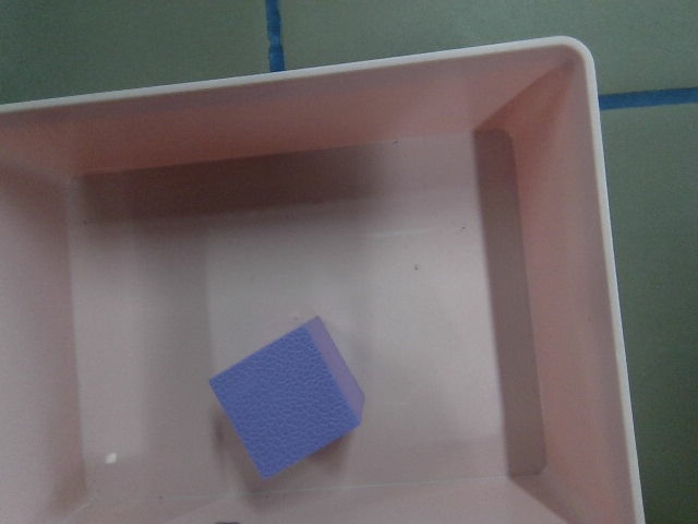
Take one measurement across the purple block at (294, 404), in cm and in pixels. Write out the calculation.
Physical size ≈ 6.1 cm
Edges: (263, 348), (320, 448)
Apparent size = √((320 − 263)² + (448 − 348)²) = 115 px
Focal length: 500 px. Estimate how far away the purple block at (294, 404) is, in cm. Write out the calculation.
Distance from the camera = focal length × physical size / apparent size = 500 × 6.1 / 115 = 26.5 cm
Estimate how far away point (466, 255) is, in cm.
32.7
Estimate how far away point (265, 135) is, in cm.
30.5
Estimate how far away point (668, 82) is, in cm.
32.4
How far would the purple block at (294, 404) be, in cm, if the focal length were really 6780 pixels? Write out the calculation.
Distance from the camera = focal length × physical size / apparent size = 6780 × 6.1 / 115 = 359.6 cm
